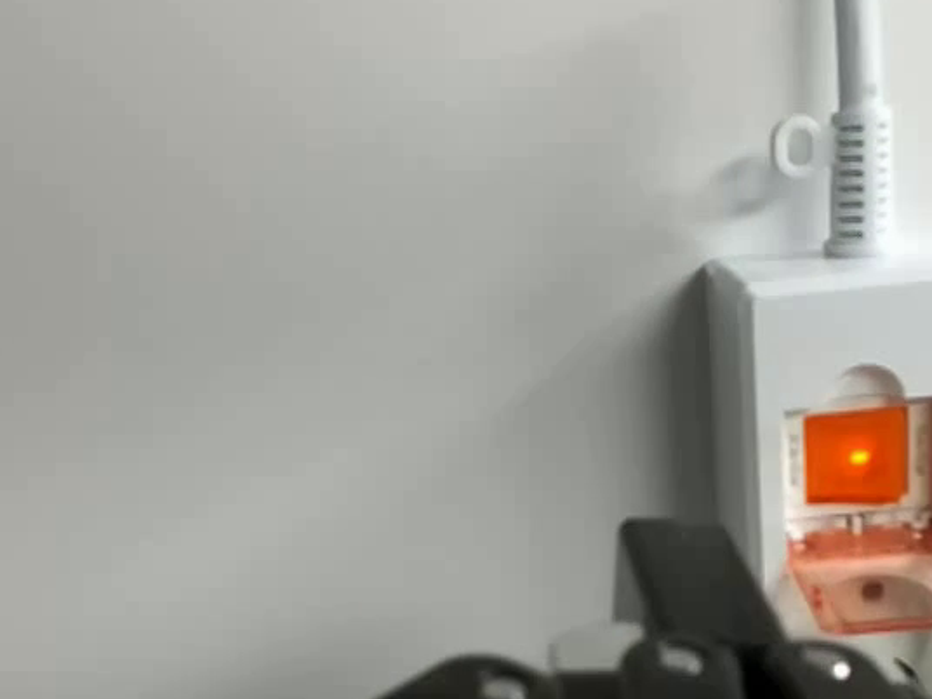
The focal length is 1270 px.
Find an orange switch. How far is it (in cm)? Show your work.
Position in the image: (851, 439)
Edge pixels: (804, 454), (908, 454)
Apparent span = 908 - 804 = 104 px
True span ≈ 2.3 cm
Distance from the camera = focal length · true span / apparent span = 1270 · 2.3 / 104 = 28.1 cm
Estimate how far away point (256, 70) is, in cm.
28.5
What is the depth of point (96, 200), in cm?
29.5
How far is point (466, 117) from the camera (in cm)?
28.9
